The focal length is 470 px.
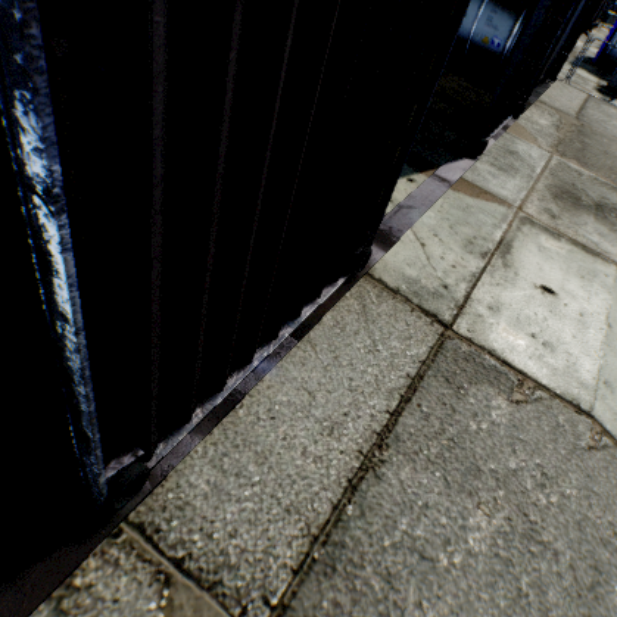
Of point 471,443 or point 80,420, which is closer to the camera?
point 80,420

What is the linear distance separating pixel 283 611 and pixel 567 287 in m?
6.94

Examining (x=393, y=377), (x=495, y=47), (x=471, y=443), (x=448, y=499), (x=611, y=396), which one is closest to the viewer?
(x=448, y=499)

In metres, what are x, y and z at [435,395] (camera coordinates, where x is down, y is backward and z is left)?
(1.08, -5.83, -1.60)

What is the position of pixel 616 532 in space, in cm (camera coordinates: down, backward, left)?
(259, -528, -357)

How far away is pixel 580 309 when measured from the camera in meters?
7.72

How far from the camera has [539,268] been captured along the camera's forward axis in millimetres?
8297

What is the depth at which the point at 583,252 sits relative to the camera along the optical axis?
9070 mm

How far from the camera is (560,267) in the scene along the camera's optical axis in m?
8.49

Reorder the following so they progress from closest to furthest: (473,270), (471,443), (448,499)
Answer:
1. (448,499)
2. (471,443)
3. (473,270)

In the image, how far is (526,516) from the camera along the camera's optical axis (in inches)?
197

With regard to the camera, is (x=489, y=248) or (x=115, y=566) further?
(x=489, y=248)

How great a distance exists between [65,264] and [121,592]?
9.80 ft

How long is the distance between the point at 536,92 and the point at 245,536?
17718 mm

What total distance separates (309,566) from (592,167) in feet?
42.8

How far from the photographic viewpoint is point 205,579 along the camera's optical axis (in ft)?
13.4

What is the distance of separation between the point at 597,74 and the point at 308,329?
26.5 metres

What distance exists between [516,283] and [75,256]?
7223 millimetres

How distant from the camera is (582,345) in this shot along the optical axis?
23.3ft

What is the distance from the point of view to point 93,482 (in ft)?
12.6

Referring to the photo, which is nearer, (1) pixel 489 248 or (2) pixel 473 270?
(2) pixel 473 270

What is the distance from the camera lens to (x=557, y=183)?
11.1m

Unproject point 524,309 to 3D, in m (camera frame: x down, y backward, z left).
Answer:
(0.02, -7.38, -3.54)
